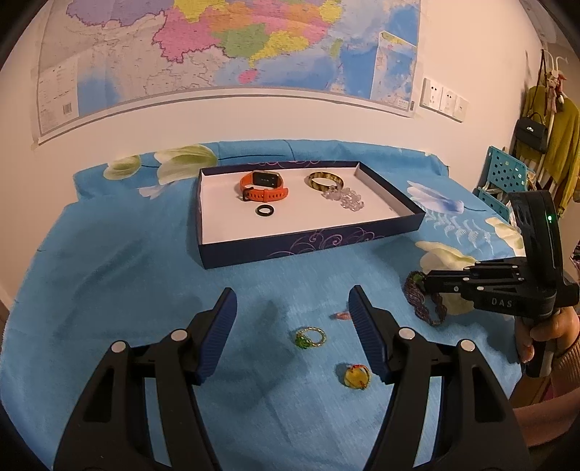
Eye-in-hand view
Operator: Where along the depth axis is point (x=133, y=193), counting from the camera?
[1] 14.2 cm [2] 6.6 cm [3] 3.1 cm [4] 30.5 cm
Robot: 4
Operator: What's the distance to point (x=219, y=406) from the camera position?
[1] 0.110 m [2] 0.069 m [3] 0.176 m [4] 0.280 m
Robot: 1
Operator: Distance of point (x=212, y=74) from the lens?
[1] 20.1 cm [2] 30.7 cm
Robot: 2
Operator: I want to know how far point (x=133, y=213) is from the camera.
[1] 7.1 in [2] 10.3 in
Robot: 2
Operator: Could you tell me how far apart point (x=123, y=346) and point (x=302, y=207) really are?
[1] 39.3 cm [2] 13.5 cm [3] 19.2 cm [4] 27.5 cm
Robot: 4
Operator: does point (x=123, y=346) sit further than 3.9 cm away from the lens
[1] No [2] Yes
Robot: 2
